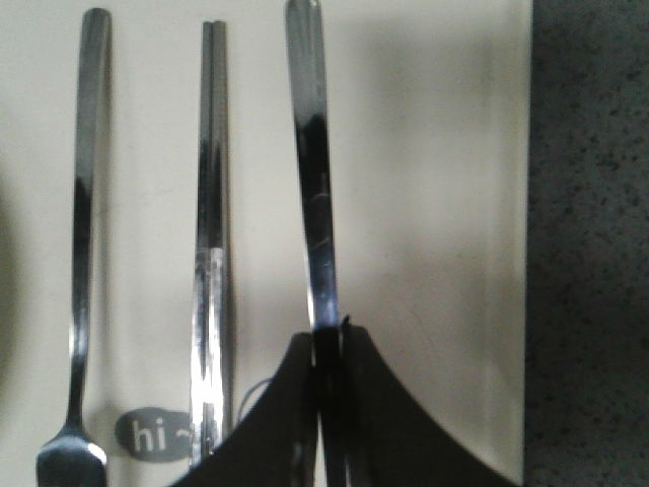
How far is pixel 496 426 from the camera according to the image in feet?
0.511

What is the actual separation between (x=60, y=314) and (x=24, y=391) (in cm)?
3.0

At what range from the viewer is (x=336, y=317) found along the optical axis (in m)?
0.104

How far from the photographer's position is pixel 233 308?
168 mm

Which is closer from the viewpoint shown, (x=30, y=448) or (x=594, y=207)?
(x=594, y=207)

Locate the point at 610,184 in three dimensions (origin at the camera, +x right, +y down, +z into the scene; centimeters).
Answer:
(8.9, -1.5, 15.5)

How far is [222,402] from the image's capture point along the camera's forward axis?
16.6 centimetres

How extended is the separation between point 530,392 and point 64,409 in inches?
6.12

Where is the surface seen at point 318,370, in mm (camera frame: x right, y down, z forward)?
(0, 27, 97)

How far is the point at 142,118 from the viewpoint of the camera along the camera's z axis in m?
0.173

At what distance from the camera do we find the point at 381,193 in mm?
162

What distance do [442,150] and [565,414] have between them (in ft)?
0.294

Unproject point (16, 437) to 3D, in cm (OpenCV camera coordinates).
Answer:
(-10.7, 7.2, 17.6)

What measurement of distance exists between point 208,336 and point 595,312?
123mm

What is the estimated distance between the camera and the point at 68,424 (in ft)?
0.531

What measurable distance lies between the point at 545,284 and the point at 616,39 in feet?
0.259

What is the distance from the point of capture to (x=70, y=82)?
0.176m

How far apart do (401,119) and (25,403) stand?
162 mm

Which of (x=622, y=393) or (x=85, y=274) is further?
(x=85, y=274)

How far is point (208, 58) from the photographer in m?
0.169
